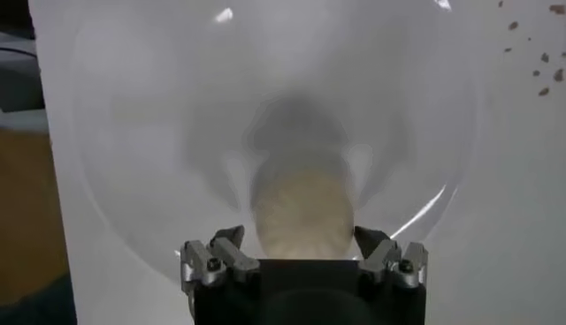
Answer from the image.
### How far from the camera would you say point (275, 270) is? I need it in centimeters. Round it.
Approximately 16 cm.

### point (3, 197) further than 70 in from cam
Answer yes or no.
no

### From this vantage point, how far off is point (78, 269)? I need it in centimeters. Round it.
Point (78, 269) sits about 25 cm away.

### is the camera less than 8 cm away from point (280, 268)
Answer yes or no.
no

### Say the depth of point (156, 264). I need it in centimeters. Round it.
25 cm from the camera.

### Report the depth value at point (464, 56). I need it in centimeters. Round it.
25 cm from the camera.

